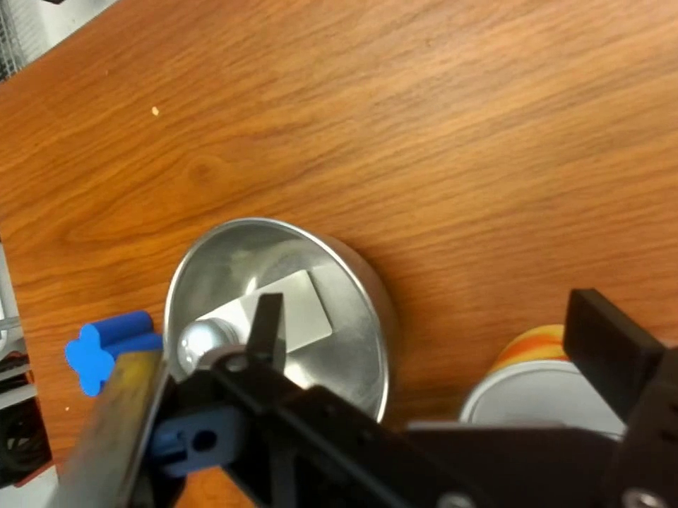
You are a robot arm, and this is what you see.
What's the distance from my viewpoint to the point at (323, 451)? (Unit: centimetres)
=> 8.2
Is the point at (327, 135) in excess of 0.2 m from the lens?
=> Yes
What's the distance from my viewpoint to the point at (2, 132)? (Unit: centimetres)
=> 39.1
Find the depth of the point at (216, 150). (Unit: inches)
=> 11.7
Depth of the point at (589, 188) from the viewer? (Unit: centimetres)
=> 21.0
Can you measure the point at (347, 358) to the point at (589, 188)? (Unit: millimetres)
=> 141
